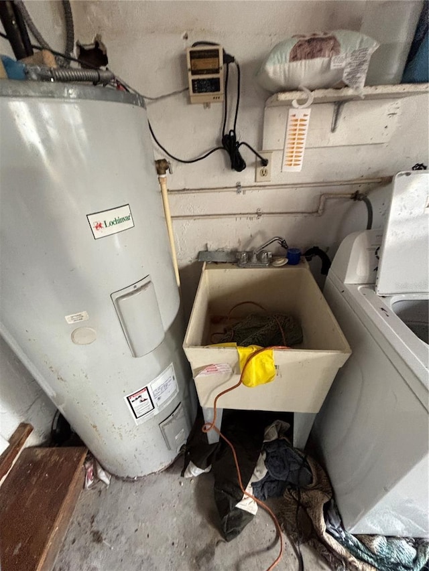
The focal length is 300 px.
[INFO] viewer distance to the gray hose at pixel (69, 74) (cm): 88.6
